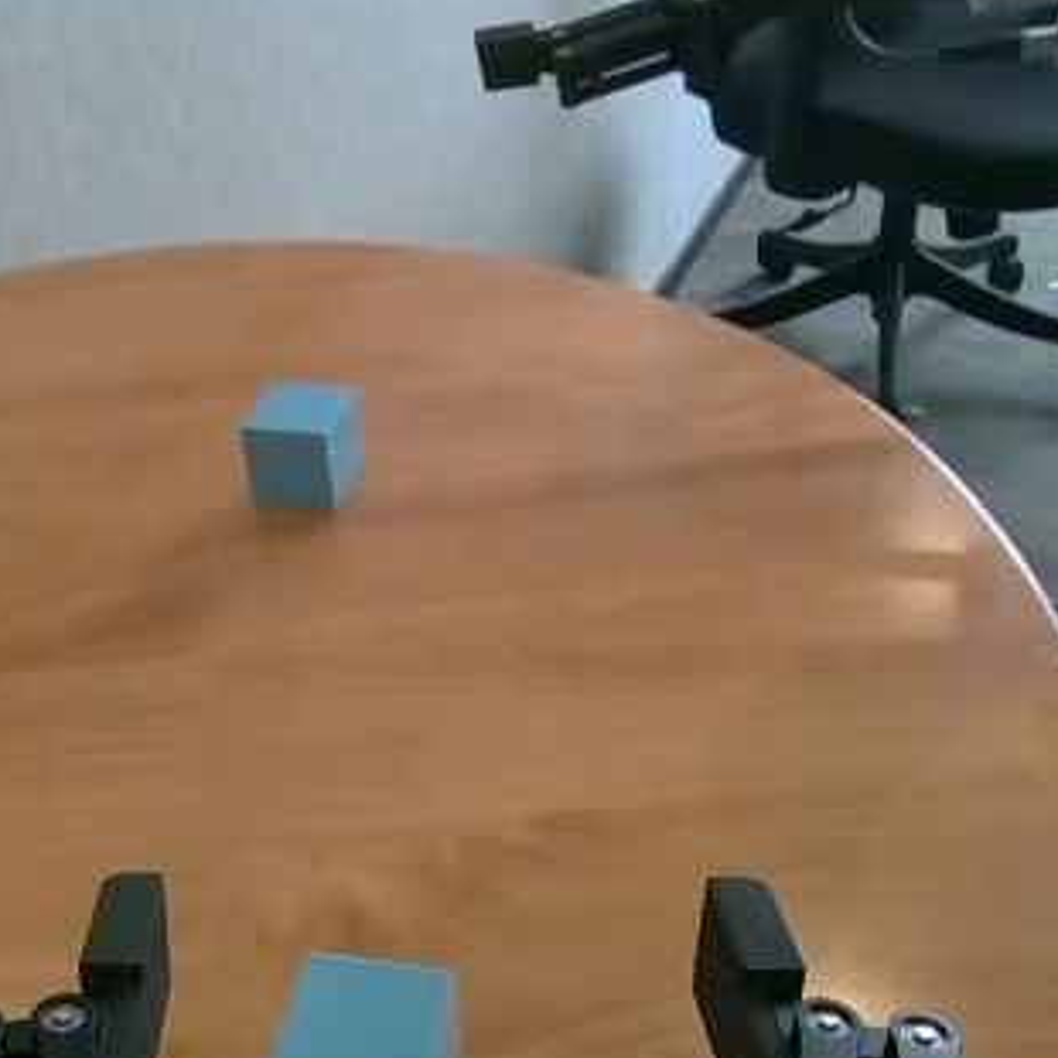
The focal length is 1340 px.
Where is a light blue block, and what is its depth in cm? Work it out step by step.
Position in the image: (302, 428)
Edges: (302, 383), (302, 506)
Size in pixels = 506 - 383 = 123 px
Real size: about 4.1 cm
Distance = focal length * real size / size in pixels = 1340 * 4.1 / 123 = 44.7 cm
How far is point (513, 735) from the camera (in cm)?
35.3
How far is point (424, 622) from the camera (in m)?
0.40
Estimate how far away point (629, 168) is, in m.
1.90
